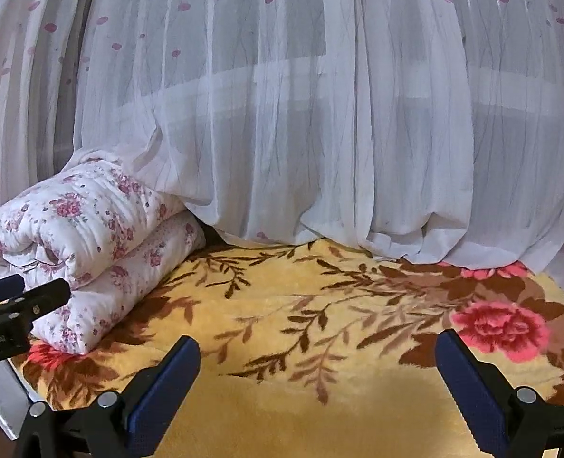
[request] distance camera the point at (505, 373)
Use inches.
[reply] About 12 inches.
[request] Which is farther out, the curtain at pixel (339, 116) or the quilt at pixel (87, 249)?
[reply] The farther one is the curtain.
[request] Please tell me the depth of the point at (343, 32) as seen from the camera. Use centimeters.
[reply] Its depth is about 54 centimeters.
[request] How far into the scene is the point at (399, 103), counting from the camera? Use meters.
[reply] Around 0.57 meters.
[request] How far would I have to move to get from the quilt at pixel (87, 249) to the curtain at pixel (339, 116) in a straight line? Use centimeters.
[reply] Around 58 centimeters, point to point.
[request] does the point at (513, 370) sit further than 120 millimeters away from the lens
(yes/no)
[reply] yes
